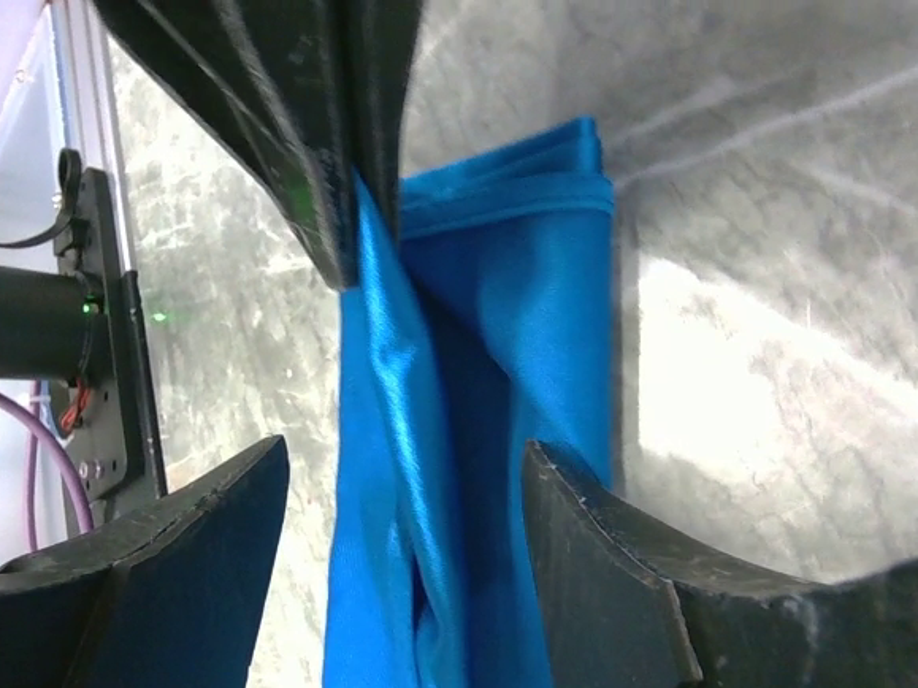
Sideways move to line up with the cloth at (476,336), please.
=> 1.9 centimeters to the right
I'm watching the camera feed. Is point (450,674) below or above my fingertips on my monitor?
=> below
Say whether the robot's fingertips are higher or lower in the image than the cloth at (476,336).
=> lower
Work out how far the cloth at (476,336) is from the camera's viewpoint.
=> 16.5 centimeters
